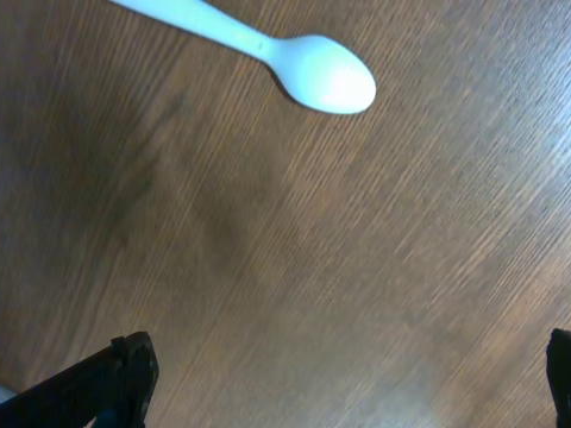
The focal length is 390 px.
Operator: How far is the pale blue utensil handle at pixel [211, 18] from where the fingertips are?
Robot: Approximately 177 mm.
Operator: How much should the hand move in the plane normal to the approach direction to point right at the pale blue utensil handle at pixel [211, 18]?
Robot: 66 mm to the left; 80 mm up.
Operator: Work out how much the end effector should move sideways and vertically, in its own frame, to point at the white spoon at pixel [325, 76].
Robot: 9 mm to the left; 53 mm up.
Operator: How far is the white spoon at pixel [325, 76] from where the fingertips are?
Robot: Approximately 139 mm.
